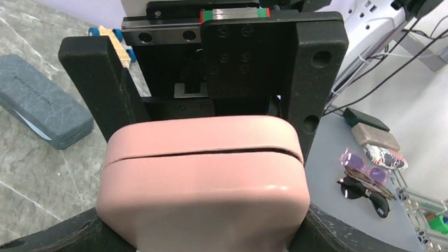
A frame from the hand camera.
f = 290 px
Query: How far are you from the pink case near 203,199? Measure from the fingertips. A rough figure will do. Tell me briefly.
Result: 60 millimeters.
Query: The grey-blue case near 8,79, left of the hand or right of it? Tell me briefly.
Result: The grey-blue case near 8,79? left.
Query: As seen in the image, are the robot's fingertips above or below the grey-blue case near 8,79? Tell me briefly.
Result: In the image, the robot's fingertips are below the grey-blue case near 8,79.
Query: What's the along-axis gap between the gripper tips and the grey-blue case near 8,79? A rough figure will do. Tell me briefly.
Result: About 254 millimeters along the axis.
